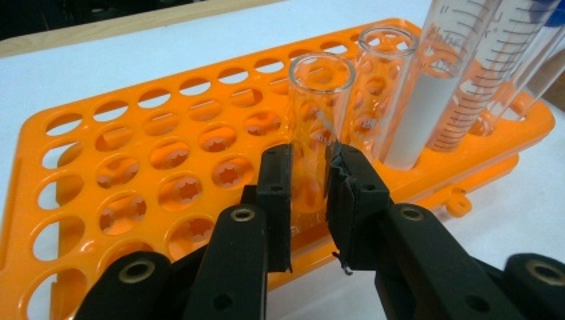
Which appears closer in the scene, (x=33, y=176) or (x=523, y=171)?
(x=33, y=176)

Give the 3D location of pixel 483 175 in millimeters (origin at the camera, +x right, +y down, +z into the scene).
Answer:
(105, 8, 150)

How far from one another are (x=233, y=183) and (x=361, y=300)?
80mm

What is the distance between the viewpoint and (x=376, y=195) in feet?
0.245

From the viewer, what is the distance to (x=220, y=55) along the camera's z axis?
0.271 m

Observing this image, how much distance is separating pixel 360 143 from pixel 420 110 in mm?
27

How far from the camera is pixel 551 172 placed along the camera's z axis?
176 millimetres

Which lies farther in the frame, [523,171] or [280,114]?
[523,171]

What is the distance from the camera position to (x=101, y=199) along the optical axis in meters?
0.117

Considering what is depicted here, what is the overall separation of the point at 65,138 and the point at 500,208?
23.2cm

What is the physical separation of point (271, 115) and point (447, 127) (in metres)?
0.079

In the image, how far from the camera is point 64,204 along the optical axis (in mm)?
126

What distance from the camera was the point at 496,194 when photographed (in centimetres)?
16.7

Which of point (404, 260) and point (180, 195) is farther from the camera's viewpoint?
point (180, 195)

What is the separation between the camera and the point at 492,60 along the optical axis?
91mm

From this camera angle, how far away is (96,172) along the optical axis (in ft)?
0.412

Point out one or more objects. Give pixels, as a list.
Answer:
- tall tubes (467,74)

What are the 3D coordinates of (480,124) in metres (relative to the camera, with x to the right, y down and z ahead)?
(0.090, -0.016, 0.131)
